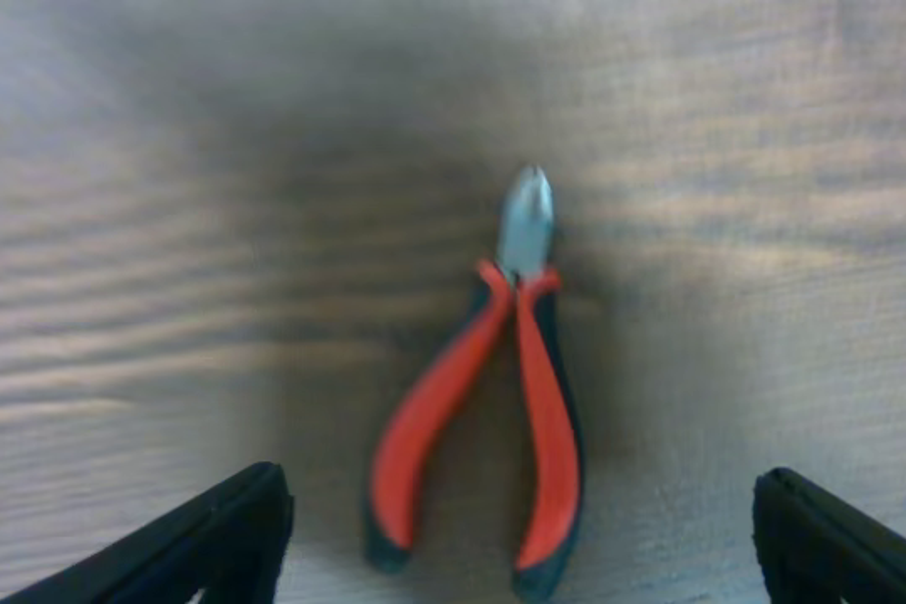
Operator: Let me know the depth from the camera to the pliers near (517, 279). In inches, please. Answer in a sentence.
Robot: From where the picture was taken, the pliers near (517, 279) are about 6.1 inches away.
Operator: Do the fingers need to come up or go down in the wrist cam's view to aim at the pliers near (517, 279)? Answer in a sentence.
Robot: In the wrist camera frame, the gripper points at the pliers near (517, 279) by going up.
